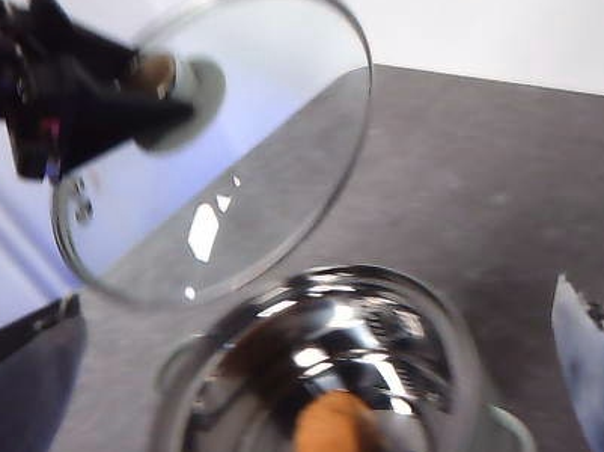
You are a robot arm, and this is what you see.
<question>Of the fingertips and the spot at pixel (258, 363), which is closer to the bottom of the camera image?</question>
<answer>The spot at pixel (258, 363)</answer>
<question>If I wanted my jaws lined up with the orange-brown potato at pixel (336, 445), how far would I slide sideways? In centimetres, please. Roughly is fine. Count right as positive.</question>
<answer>+1</answer>
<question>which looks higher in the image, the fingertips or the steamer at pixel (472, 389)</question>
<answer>The fingertips</answer>
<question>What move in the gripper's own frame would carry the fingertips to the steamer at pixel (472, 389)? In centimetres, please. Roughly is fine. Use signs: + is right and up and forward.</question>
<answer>+9, -20, +22</answer>
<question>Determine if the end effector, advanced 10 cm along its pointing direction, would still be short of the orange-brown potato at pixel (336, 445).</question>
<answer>Yes</answer>
